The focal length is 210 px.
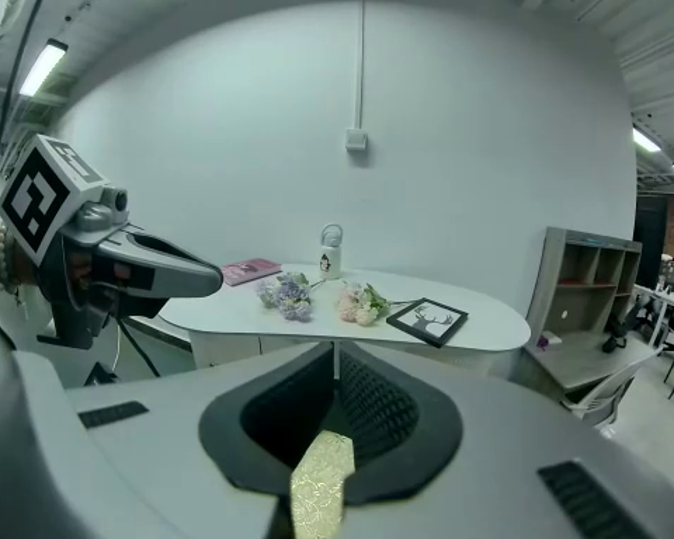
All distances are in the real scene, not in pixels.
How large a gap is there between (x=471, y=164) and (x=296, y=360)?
102.9 cm

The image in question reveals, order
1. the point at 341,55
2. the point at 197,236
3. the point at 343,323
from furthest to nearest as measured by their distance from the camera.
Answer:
the point at 197,236 > the point at 341,55 > the point at 343,323

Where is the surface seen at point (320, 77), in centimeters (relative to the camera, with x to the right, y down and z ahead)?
(-8.0, -87.5, 74.3)

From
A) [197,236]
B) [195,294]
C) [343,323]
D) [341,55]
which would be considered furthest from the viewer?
[197,236]

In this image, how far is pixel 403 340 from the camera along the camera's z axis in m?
0.468

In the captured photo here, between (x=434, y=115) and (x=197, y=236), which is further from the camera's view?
(x=197, y=236)

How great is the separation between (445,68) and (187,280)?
3.973 feet

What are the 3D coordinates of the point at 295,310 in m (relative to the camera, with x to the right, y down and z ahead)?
(-0.102, 0.103, 0.521)

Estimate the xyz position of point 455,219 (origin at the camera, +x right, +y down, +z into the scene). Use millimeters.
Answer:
(527, -212, 844)

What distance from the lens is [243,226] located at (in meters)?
0.999

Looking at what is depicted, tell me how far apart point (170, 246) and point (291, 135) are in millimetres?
890

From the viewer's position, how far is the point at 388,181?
0.844 meters

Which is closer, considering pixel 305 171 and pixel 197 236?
pixel 305 171

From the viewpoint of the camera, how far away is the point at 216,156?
91.9cm

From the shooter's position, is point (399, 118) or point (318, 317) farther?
point (399, 118)

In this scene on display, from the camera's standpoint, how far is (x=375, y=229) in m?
0.910

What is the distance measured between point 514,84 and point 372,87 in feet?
2.372

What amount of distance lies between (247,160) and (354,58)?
2.339ft

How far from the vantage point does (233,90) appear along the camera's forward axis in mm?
806

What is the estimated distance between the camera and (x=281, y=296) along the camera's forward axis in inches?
21.41

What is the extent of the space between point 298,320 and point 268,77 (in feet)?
3.658

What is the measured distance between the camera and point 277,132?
84.6 centimetres

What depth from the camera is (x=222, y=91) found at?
2.673ft
